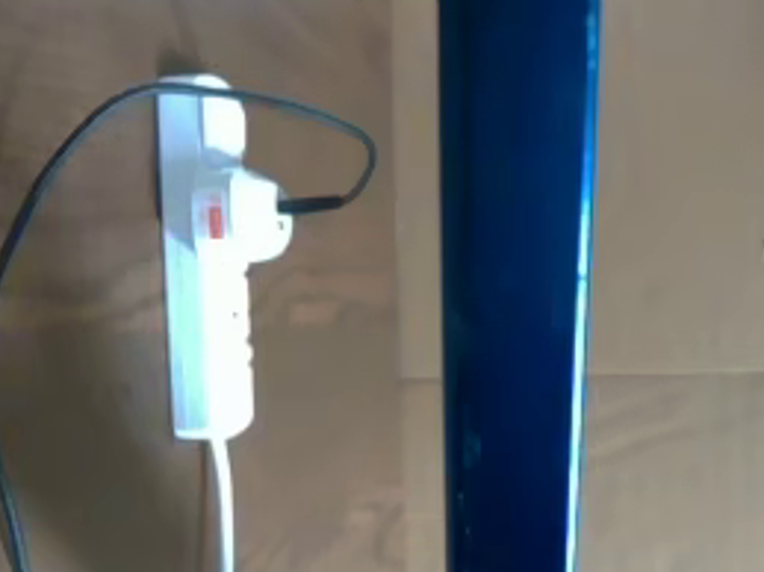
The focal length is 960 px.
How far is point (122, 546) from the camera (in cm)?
49.8
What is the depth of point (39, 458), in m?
0.435
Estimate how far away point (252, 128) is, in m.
0.660
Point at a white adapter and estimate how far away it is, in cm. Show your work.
Position in the image: (225, 222)
Edge pixels: (220, 99), (236, 431)
Size in pixels = sqrt((236 - 220)^2 + (431 - 99)^2) = 332 px
Physical size: about 19.4 cm
Depth = focal length * physical size / size in pixels = 960 * 19.4 / 332 = 56.1 cm
